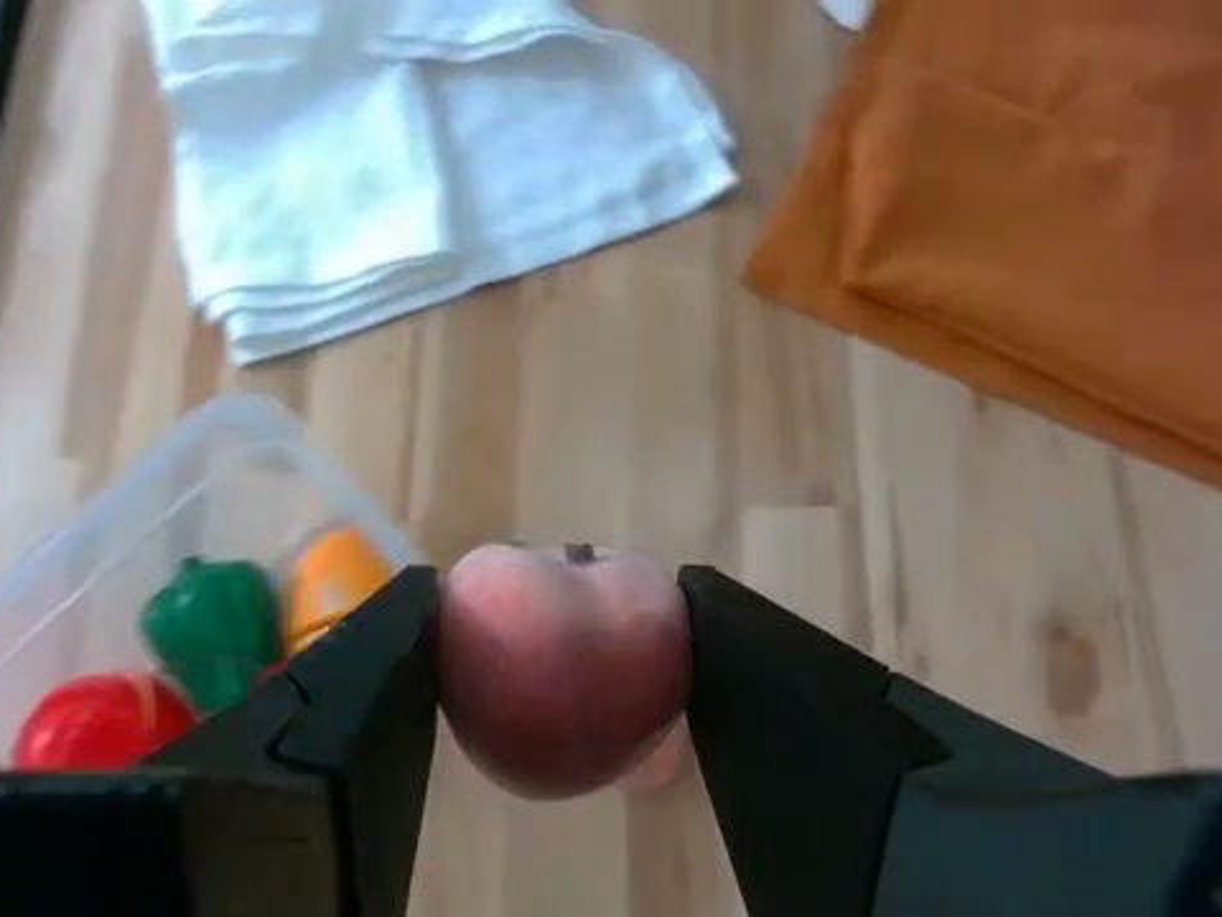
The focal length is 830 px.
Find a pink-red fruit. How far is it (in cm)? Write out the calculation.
Location: (561, 668)
Edge pixels: (565, 546), (565, 798)
Span in the image = 798 - 546 = 252 px
Real span: about 2.9 cm
Distance = focal length * real span / span in the image = 830 * 2.9 / 252 = 9.6 cm
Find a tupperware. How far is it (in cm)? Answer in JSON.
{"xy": [62, 599], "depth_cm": 34.3}
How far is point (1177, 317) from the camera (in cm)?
30.1
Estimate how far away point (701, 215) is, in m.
0.35
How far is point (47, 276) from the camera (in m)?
0.39
